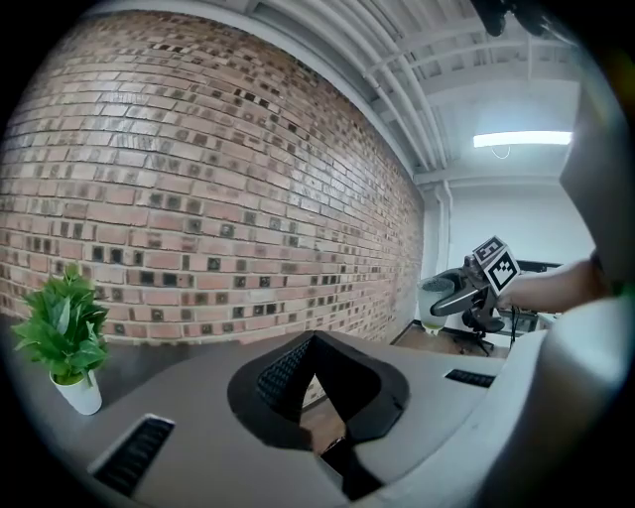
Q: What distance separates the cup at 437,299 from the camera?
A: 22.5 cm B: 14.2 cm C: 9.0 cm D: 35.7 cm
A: A
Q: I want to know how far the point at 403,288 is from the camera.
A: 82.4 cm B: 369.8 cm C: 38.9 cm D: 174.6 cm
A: D
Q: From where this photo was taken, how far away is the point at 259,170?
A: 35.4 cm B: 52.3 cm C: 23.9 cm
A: B
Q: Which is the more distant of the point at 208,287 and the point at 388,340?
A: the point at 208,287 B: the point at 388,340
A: B
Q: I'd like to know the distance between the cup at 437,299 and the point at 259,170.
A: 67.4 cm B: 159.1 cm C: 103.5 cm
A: A
